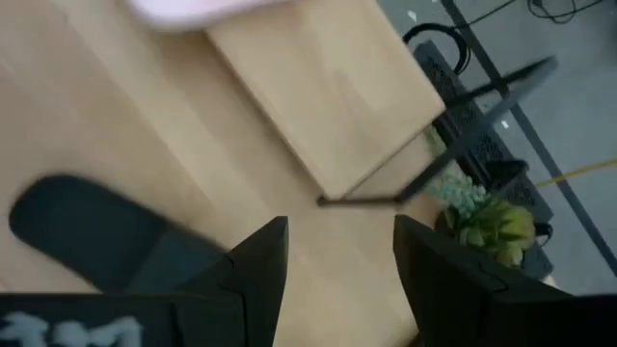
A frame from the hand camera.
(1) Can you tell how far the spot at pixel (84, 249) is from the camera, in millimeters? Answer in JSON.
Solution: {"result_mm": 297}
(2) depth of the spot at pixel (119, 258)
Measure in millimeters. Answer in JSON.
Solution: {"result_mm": 304}
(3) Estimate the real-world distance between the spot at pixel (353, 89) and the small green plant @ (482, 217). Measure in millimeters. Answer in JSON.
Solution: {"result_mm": 212}
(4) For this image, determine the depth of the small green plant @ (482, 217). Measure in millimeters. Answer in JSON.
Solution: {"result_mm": 363}
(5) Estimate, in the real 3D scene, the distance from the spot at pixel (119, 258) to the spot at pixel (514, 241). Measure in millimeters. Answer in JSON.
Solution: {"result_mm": 420}
